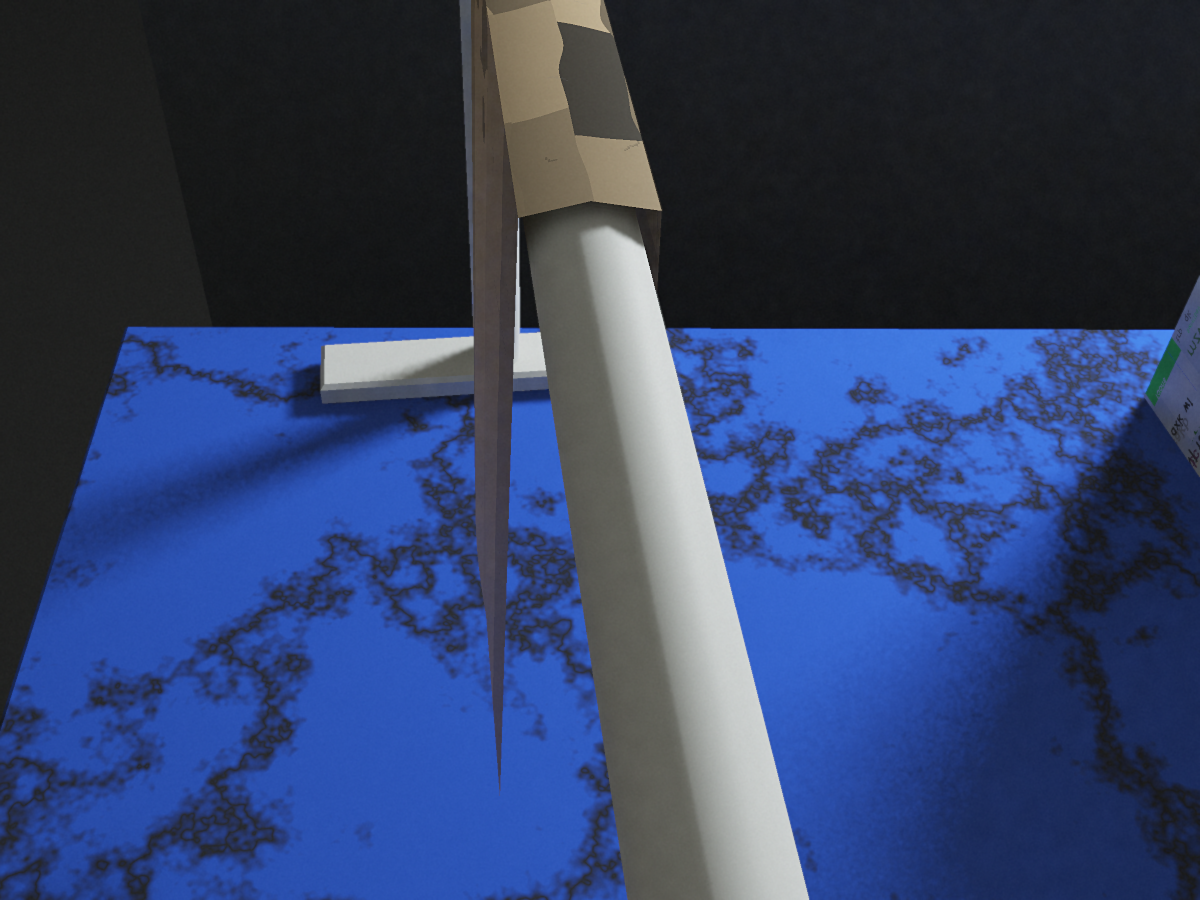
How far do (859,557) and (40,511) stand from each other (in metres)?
1.126

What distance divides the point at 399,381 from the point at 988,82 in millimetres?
383

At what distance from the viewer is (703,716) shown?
0.519ft

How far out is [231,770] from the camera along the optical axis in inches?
18.40

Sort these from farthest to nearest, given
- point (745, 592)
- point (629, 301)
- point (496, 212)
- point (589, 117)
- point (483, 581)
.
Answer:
point (745, 592), point (483, 581), point (496, 212), point (589, 117), point (629, 301)

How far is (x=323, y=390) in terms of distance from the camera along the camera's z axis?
0.588m

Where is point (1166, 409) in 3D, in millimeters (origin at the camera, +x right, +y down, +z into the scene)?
(258, -18, 603)

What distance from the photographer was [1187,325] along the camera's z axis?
580 mm

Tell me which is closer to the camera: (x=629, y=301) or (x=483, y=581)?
(x=629, y=301)

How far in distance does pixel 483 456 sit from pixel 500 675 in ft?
0.215

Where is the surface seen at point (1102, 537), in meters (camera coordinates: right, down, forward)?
(0.213, 0.037, 0.558)

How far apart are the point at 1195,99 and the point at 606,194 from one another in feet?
2.113

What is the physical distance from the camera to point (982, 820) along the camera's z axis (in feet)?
1.525

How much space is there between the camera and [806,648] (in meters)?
0.513

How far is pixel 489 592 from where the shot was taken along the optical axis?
375mm

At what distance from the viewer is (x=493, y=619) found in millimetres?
357

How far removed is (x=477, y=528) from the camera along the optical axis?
1.371 ft

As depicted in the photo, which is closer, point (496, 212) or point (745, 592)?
point (496, 212)

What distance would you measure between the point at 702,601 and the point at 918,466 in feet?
1.416

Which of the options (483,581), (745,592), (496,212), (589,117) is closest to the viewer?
(589,117)

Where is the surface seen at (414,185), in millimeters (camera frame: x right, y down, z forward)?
(-109, -155, 774)

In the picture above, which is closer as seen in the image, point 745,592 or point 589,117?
point 589,117

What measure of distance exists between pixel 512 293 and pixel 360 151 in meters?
0.545
